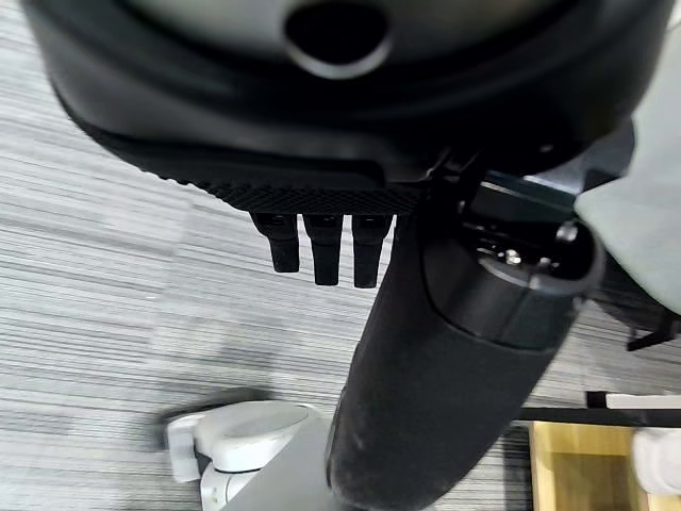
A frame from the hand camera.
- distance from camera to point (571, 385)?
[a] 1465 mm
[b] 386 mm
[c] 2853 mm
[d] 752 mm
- d
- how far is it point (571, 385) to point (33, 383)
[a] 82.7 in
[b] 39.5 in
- b
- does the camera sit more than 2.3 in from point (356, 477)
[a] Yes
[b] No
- a
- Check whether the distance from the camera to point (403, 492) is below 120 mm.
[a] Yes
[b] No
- a
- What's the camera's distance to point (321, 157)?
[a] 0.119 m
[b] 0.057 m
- b
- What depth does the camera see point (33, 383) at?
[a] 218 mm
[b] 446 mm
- b
